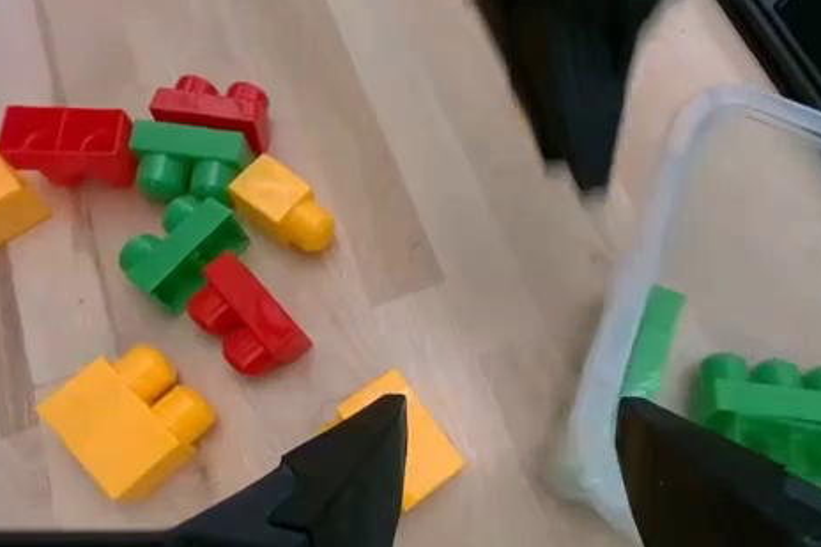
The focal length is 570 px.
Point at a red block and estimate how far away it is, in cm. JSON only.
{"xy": [236, 310], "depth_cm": 30.3}
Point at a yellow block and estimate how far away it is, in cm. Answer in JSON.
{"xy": [271, 195], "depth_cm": 32.7}
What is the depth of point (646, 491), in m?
0.093
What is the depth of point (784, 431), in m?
0.307
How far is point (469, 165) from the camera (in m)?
0.385
